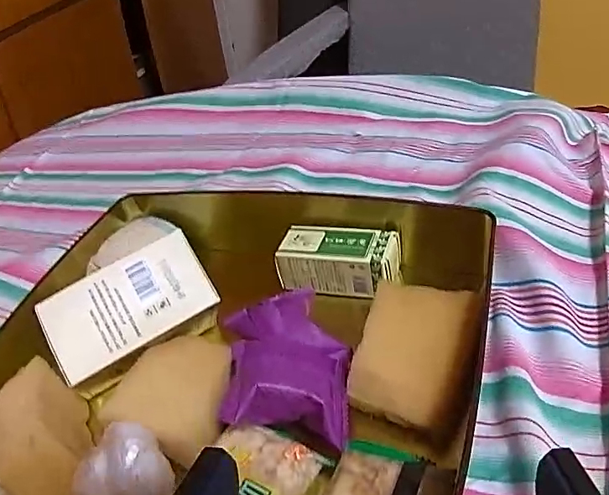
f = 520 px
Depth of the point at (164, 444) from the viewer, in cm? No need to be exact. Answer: 21cm
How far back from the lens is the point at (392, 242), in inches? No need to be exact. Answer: 12in
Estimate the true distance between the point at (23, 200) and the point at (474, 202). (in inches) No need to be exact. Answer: 19in
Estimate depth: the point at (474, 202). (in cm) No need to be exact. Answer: 33cm
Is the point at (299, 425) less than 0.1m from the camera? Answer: No
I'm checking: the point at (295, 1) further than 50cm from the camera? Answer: Yes
